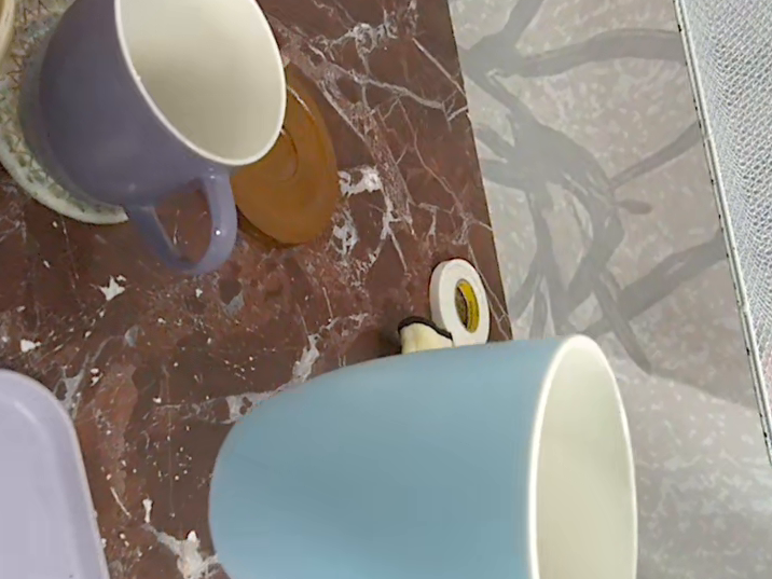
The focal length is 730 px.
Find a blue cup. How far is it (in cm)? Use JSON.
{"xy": [419, 498], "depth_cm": 16.4}
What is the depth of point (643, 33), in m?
0.652
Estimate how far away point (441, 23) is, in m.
0.660
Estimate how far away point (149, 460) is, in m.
0.351
